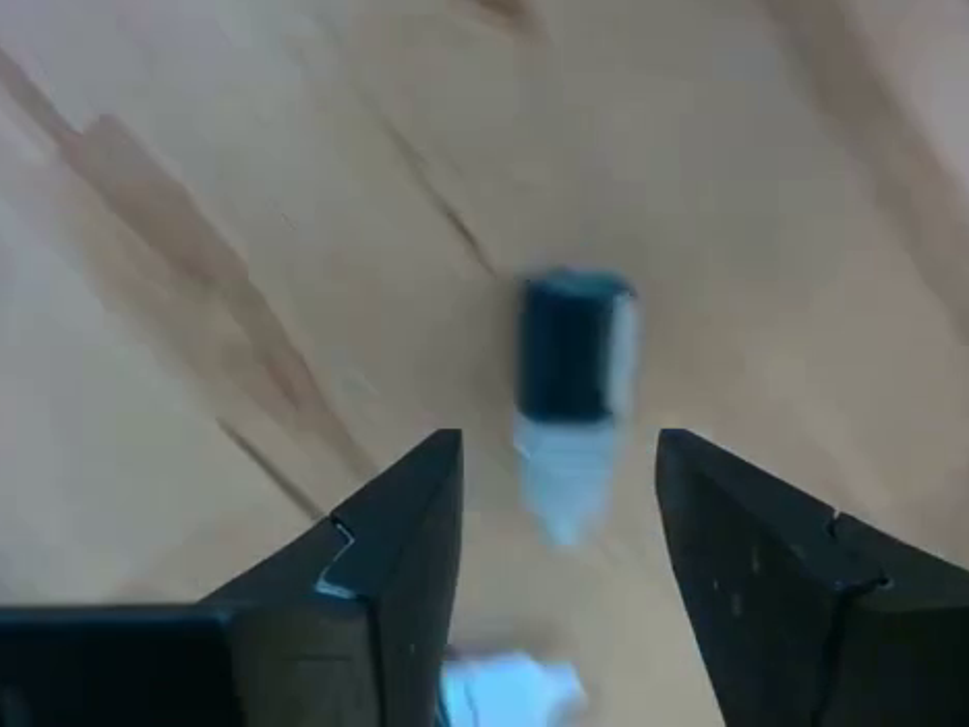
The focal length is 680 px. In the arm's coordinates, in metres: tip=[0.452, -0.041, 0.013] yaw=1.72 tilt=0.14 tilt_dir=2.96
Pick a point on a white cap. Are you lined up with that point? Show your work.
White cap: at (502, 692)
Going straight down, the gripper lands at: (573, 458)
Gap right in the picture ≈ -0.012 m
Gap up in the picture ≈ -0.054 m
Picture right, in the arm's axes = (cos(yaw), sin(yaw)) = (cos(1.72), sin(1.72)) = (-0.149, 0.989)
Picture up, in the arm's axes = (-sin(yaw), cos(yaw)) = (-0.989, -0.149)
Move = gap right * picture right + gap up * picture up = -0.012 * (-0.149, 0.989) + (-0.054) * (-0.989, -0.149) = (0.055, -0.004) m
New position = tip + move = (0.452, -0.041) + (0.055, -0.004) = (0.507, -0.045) m
Length of the move = sqrt(0.055^2 + (-0.004)^2) = 0.055 m
Lined up (within 0.02 m)? 0.055 >= 0.02, so no
